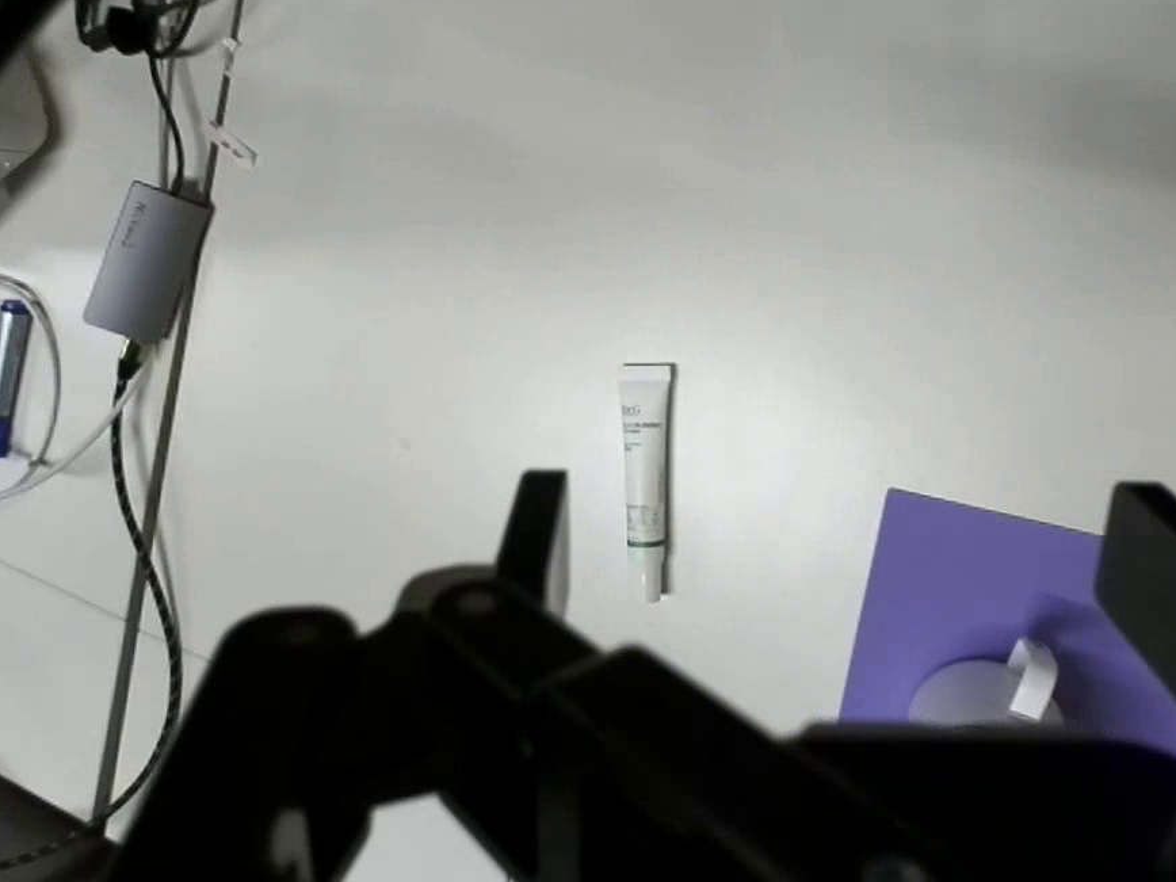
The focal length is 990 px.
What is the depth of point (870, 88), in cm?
54.9
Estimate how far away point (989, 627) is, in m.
0.550
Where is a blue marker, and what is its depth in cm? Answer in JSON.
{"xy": [4, 381], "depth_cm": 76.1}
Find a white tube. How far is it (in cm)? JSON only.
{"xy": [646, 464], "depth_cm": 59.3}
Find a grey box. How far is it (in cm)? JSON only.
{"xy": [148, 260], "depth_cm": 68.5}
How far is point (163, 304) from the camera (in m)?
0.696
